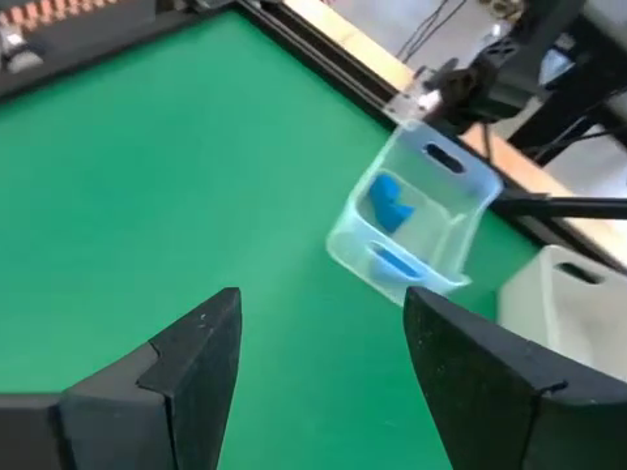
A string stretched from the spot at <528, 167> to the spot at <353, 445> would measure 21.3 inches.
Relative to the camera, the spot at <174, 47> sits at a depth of 21.5 inches.
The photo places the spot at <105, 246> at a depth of 14.7 inches.
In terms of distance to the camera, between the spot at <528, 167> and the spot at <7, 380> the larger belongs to the spot at <528, 167>.
